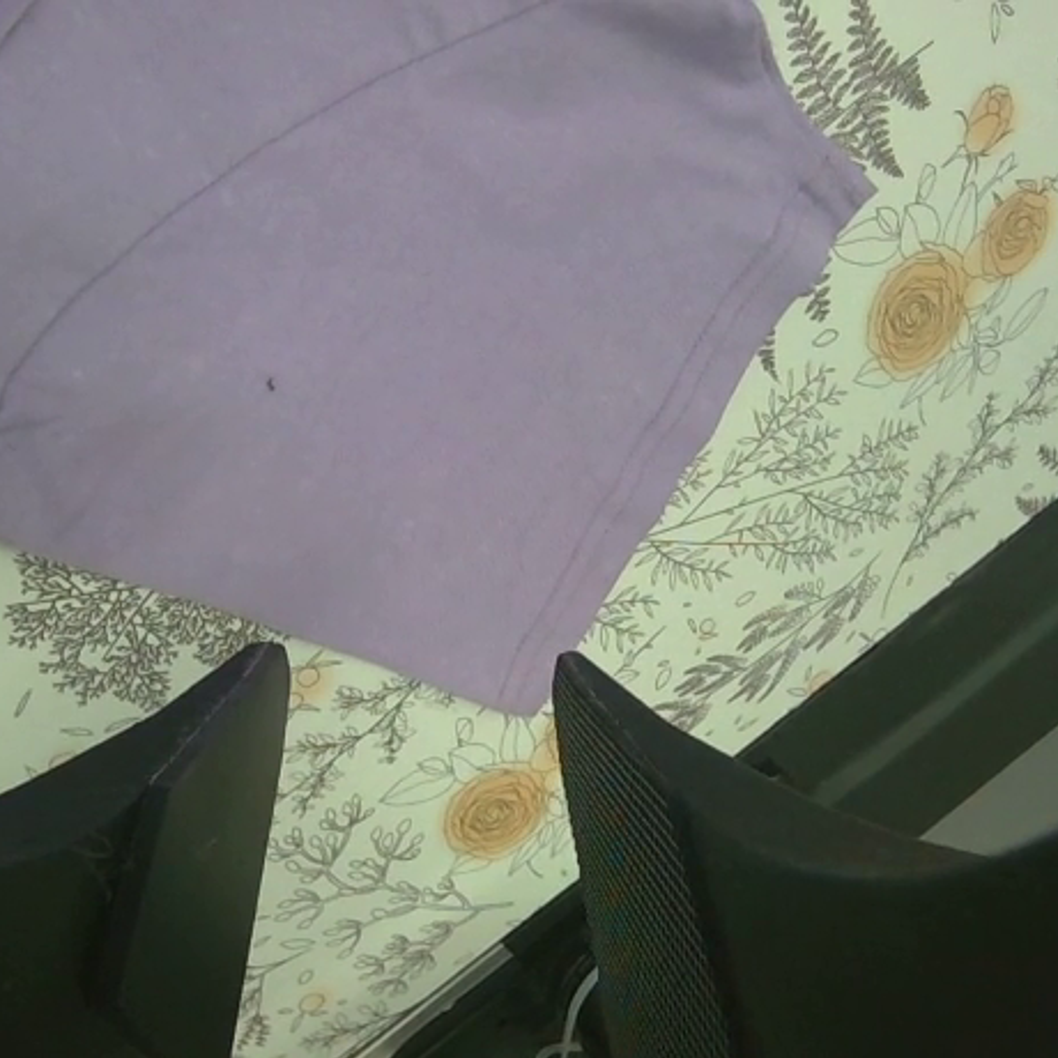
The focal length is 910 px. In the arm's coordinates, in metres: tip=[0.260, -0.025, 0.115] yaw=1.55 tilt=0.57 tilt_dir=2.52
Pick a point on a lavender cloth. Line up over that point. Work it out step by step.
Lavender cloth: at (330, 320)
Spot straight below the gripper: (283, 479)
Offset right in the picture ≈ 0.013 m
Offset up in the picture ≈ 0.040 m
Picture right, in the arm's axes = (cos(yaw), sin(yaw)) = (cos(1.55), sin(1.55)) = (0.021, 1.000)
Picture up, in the arm's axes = (-sin(yaw), cos(yaw)) = (-1.000, 0.021)
Move = offset right × picture right + offset up × picture up = 0.013 × (0.021, 1.000) + 0.040 × (-1.000, 0.021) = (-0.040, 0.014) m
New position = tip + move = (0.260, -0.025) + (-0.040, 0.014) = (0.220, -0.011) m
Distance to move = √((-0.040)² + 0.014²) = 0.042 m
Lined up before moving (within 0.02 m)? 0.042 ≥ 0.02, so no
